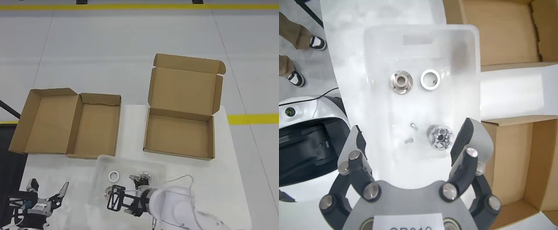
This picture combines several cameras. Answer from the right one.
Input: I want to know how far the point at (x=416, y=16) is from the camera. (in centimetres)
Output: 25.4 cm
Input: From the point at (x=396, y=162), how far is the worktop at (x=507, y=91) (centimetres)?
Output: 39.2 cm
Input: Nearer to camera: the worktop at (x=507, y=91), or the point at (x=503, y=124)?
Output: the point at (x=503, y=124)
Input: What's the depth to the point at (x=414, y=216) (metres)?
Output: 0.047 m
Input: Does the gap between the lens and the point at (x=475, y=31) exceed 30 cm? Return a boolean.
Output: false
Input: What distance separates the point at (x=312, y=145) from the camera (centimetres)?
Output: 57.3 cm
